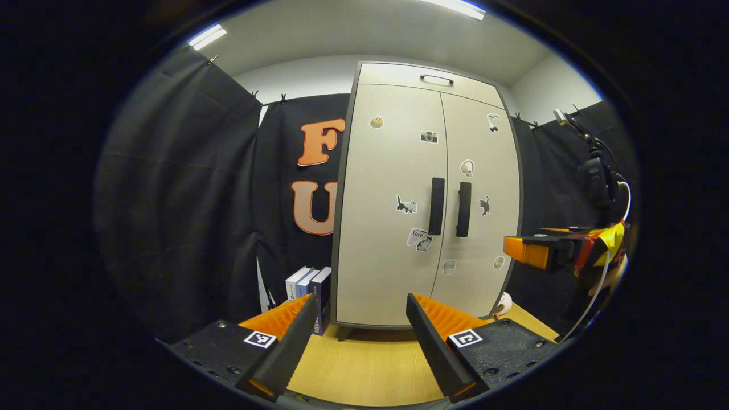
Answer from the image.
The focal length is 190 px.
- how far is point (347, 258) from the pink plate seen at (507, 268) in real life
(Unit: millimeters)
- no pink plate visible
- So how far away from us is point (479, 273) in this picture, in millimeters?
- around 400 millimeters
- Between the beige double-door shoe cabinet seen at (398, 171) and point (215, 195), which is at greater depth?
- point (215, 195)
